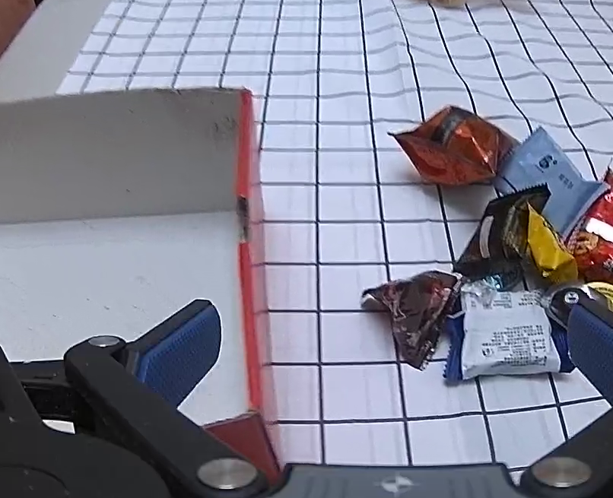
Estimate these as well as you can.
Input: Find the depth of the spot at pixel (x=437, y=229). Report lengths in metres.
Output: Approximately 0.405 m.
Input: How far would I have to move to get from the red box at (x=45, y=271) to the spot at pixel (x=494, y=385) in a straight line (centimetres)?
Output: Approximately 31.3 cm.
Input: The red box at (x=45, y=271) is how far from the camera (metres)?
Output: Approximately 0.383 m.
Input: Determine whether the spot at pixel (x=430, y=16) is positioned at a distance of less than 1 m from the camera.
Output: Yes.
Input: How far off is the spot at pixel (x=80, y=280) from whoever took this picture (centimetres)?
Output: Approximately 37.9 cm.
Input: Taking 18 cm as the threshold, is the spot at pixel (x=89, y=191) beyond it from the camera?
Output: Yes.
